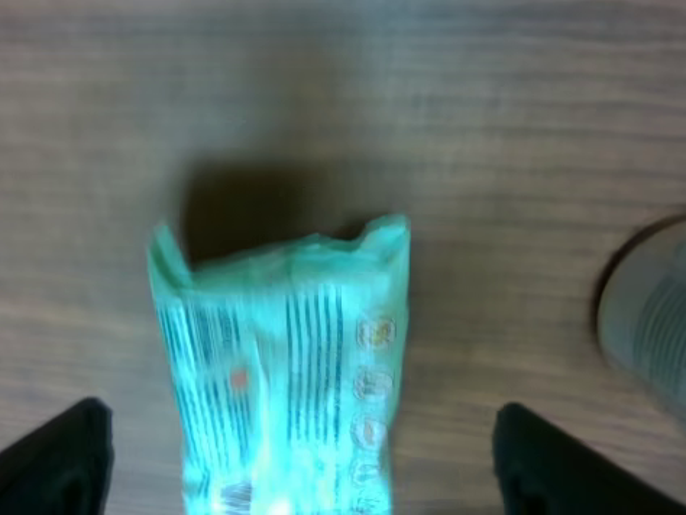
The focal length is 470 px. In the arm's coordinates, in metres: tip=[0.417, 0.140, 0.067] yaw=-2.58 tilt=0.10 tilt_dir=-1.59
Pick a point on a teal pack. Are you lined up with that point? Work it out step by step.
Teal pack: at (284, 318)
Going straight down, the gripper lands at: (308, 358)
Error right in the image ≈ -0.006 m
Error up in the image ≈ 0.012 m
Image right, in the arm's axes = (cos(yaw), sin(yaw)) = (cos(-2.58), sin(-2.58)) = (-0.846, -0.533)
Image up, in the arm's axes = (-sin(yaw), cos(yaw)) = (0.533, -0.846)
Move = error right * image right + error up * image up = -0.006 * (-0.846, -0.533) + 0.012 * (0.533, -0.846) = (0.011, -0.007) m
New position = tip + move = (0.417, 0.140) + (0.011, -0.007) = (0.428, 0.133) m
Length of the move = sqrt(0.011^2 + (-0.007)^2) = 0.013 m
Lined up (within 0.02 m)? 0.013 < 0.02, so yes
